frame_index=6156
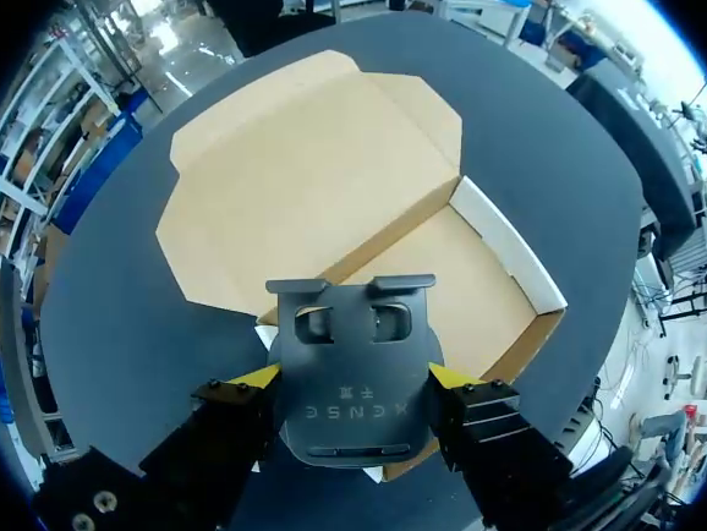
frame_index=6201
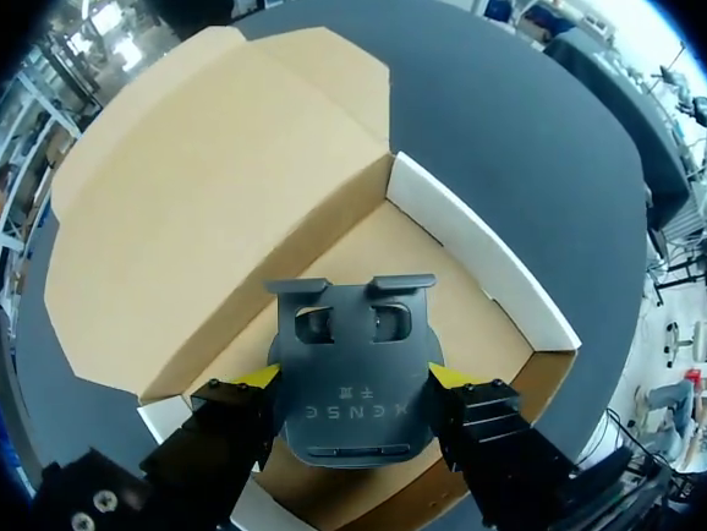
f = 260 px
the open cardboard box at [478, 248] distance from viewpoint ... 128 mm.
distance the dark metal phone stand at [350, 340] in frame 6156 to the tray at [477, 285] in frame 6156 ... 156 mm.
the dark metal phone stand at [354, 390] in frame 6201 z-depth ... 95 mm.
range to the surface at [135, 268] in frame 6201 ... 95 mm.
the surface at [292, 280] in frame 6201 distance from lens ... 96 mm.
